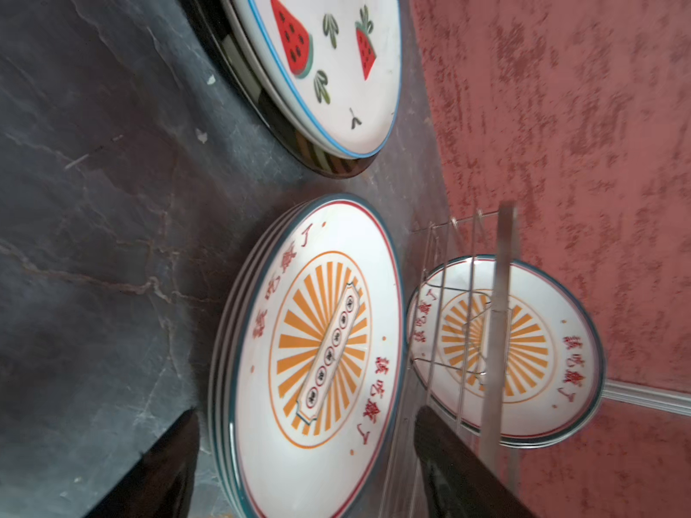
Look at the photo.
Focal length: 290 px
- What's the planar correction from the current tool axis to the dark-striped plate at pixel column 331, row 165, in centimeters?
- right 1.9 centimeters, then up 5.2 centimeters
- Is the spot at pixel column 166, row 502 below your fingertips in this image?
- yes
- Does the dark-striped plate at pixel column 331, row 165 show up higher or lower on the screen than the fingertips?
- higher
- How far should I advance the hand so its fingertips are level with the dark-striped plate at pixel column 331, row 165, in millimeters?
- 139 millimeters
